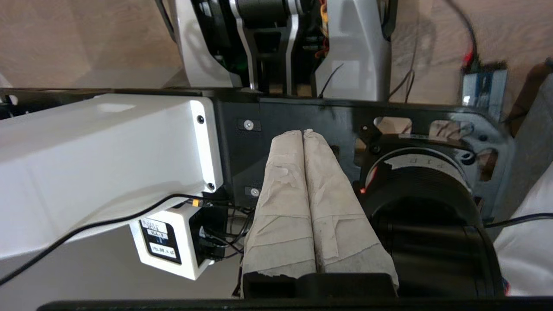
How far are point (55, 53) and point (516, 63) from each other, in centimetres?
~183.4 centimetres
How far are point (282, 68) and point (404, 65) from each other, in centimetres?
~39.1 centimetres
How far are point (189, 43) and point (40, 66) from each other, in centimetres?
~126.6 centimetres
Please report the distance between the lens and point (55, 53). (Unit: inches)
~52.7 inches
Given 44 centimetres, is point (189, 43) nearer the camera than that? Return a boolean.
false
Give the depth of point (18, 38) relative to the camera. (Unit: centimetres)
~136.9 centimetres
